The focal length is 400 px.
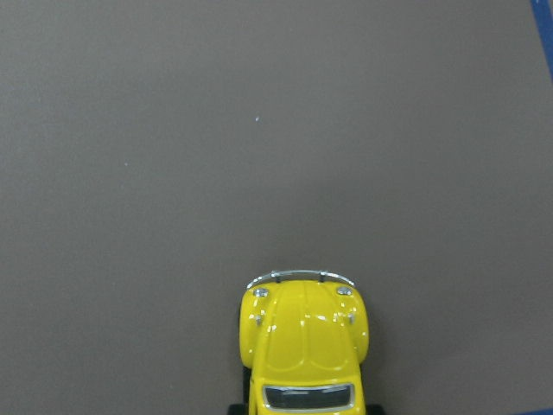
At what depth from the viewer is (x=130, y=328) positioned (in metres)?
0.160

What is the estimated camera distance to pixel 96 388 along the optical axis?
15.5 cm

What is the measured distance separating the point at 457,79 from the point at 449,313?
112 millimetres

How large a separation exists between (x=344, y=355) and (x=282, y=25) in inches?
5.99

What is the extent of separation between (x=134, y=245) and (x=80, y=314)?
1.32 inches

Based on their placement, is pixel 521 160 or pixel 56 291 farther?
pixel 521 160

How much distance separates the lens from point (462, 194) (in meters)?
0.185

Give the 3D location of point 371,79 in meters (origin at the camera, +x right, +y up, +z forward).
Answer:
(0.046, 0.062, 0.192)

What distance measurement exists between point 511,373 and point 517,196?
7.9 centimetres

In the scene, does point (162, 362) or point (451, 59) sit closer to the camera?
point (162, 362)

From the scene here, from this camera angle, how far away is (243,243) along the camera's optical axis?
17.1 centimetres

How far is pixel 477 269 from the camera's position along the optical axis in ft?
0.585

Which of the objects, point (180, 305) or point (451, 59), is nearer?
point (180, 305)

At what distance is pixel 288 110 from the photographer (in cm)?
18.5

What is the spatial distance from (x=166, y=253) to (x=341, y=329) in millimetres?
81

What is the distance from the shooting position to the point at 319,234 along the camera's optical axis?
175mm

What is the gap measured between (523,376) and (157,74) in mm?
208

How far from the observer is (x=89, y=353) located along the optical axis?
15.7 centimetres

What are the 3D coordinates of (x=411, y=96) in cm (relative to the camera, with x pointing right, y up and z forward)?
(6.5, 5.4, 19.2)

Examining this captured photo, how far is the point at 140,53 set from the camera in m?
0.184

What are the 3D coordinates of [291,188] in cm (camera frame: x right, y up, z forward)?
(0.7, 0.9, 17.8)
